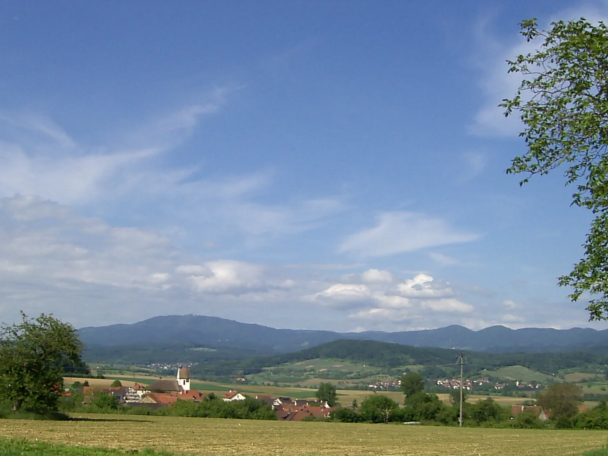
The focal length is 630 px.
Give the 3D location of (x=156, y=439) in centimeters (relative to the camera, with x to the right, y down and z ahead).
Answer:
(-716, 1027, 3044)

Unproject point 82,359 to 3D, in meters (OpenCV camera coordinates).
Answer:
(-14.83, 8.79, 41.61)

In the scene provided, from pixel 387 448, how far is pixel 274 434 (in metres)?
12.2

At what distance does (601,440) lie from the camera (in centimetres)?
4280

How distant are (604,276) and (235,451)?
1699 cm

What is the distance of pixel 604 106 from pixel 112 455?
54.0 feet

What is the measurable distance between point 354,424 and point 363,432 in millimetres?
25812

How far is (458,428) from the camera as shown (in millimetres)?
68405

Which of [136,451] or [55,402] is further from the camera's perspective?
[55,402]

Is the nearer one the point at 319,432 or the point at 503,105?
the point at 503,105

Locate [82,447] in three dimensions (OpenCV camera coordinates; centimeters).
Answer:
(-776, 768, 2177)

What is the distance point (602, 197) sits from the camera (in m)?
14.1

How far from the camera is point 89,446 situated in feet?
73.4

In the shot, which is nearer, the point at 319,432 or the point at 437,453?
the point at 437,453

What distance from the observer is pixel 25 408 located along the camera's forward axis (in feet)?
127

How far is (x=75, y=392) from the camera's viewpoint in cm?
6934

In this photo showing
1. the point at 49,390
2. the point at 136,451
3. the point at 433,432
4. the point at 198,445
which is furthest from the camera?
the point at 433,432

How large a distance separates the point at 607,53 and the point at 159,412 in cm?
7407

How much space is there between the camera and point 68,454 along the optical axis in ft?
59.7

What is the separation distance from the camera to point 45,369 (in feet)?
126

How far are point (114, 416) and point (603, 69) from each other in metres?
52.7

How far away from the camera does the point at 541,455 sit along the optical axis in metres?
28.4

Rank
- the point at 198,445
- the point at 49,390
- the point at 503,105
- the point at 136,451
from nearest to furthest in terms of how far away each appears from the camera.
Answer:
the point at 503,105, the point at 136,451, the point at 198,445, the point at 49,390
